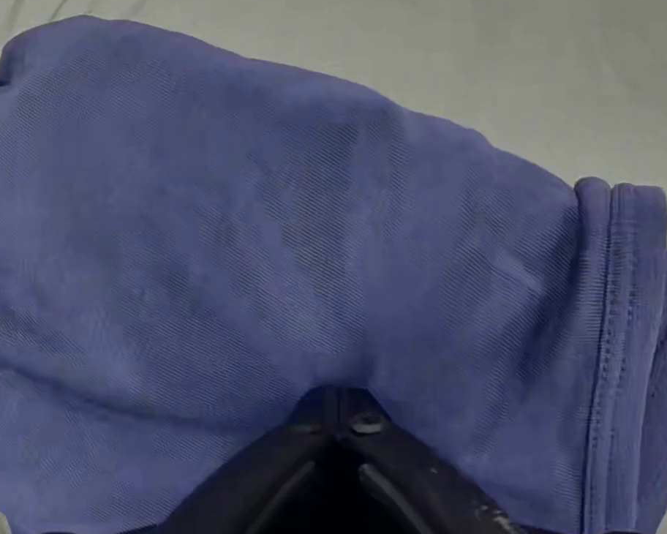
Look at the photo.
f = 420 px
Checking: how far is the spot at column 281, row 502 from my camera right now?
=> Roughly 7.1 cm.
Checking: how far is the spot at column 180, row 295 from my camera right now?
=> The spot at column 180, row 295 sits about 10.9 cm away.
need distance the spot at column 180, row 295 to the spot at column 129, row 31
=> 8.7 cm or so.
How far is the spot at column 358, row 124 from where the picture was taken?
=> Somewhere near 10.3 cm.
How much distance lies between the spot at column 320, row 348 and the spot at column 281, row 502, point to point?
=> approx 4.2 cm
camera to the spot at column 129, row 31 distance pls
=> Looks like 11.0 cm.
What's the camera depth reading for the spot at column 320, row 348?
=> I'd estimate 10.6 cm.
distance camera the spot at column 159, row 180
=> 11.1 cm from the camera.
